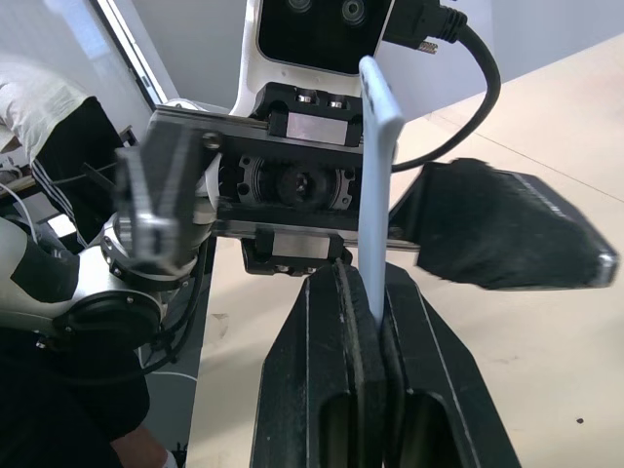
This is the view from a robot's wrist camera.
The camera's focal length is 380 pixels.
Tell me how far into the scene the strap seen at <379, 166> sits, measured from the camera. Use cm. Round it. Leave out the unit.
7

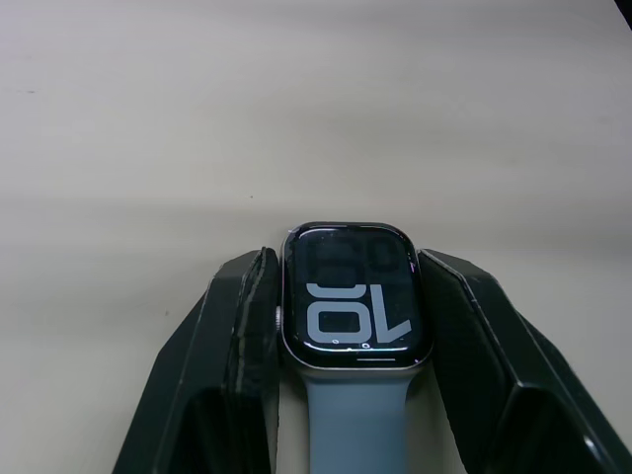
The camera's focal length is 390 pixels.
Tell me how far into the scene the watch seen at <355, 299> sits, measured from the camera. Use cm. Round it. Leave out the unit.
9

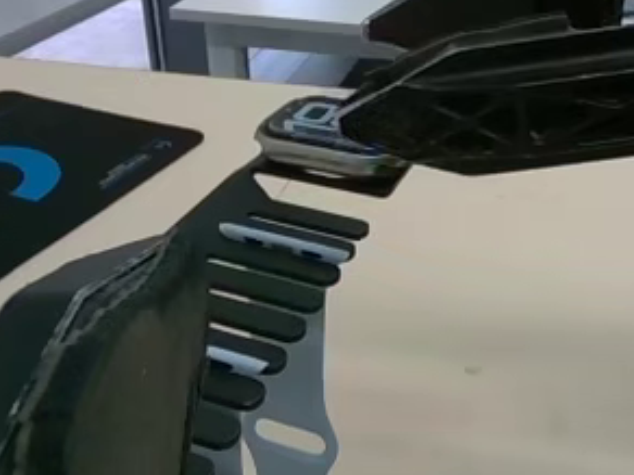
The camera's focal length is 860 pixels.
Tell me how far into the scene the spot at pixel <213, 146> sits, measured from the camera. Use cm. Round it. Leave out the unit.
65

